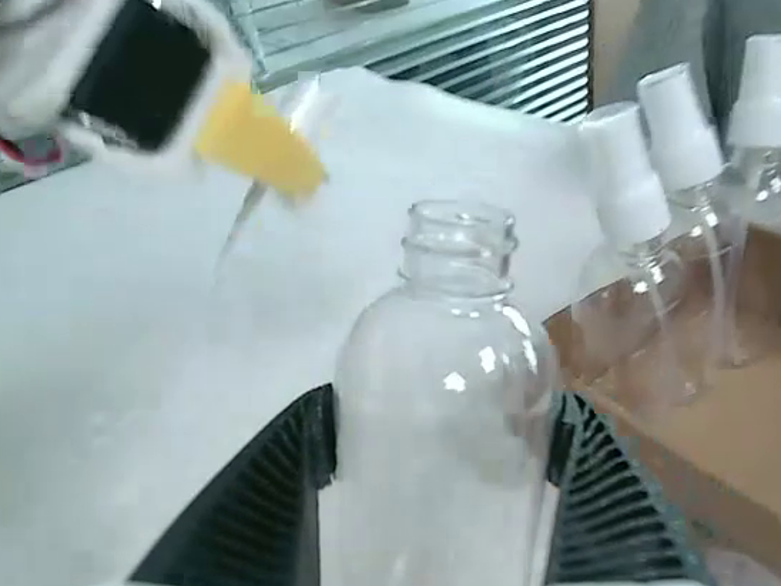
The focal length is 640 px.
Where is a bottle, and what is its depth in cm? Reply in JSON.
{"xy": [763, 187], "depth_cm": 27.0}
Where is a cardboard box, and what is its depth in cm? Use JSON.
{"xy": [778, 458], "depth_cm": 27.3}
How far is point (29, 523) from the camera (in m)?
0.278
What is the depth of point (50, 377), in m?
0.357
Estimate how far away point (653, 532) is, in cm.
9.0
